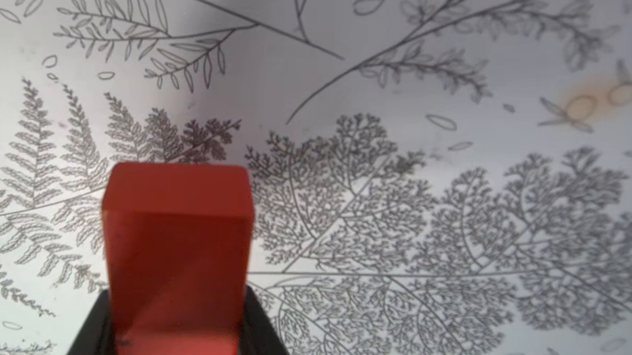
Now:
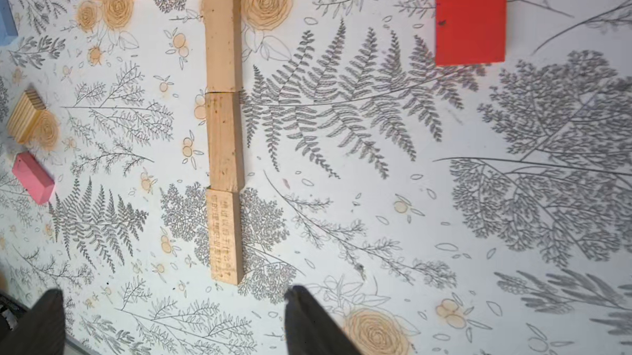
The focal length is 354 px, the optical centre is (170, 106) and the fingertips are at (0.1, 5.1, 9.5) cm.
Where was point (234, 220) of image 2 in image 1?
out of view
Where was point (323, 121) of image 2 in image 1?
[2, 242]
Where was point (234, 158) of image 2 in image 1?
out of view
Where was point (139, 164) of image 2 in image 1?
out of view
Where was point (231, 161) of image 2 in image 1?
out of view
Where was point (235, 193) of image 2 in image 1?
out of view
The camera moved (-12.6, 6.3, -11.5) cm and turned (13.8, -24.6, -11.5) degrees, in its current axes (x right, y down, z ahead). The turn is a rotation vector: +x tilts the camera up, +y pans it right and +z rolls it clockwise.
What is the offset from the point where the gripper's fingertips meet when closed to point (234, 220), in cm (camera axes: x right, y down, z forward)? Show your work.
Same point in image 1: out of view, so can't triangulate
Estimated depth ≈ 28.7 cm
Right of the camera ≈ 5.2 cm
Down from the camera ≈ 8.7 cm
From the fingertips = (right, down, depth) - fingertips = (5.2, 8.7, 28.7) - (0.1, 5.1, 9.5) = (5.1, 3.6, 19.2) cm
Between the fingers? no
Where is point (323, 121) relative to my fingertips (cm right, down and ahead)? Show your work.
Same point in image 1: (2, 242)
Lens distortion: small
Without the rotation = (2, 242) rotated by (-13.8, 24.6, 11.5) degrees = (125, 305)
Disparity in x = 125 - 323 = -198 px
Pixels from centre = 125 - 170 = -45 px
Depth = (focal length * move right - pixels from centre * move ahead) / disparity = (354 * (-12.6) - (-45) * (-11.5)) / (-198) = (-4460.4 - 517.5) / (-198) = -4977.9 / (-198) = 25.1 cm
Right of the camera = (x - centre x) * depth / focal length = (323 - 170) * 25.1 / 354 = 10.8 cm
Down from the camera = (y - centre y) * depth / focal length = (121 - 106) * 25.1 / 354 = 1.1 cm
From the fingertips = (right, down, depth) - fingertips = (10.8, 1.1, 25.1) - (0.1, 5.1, 9.5) = (10.7, -4.0, 15.6) cm
Between the fingers? no
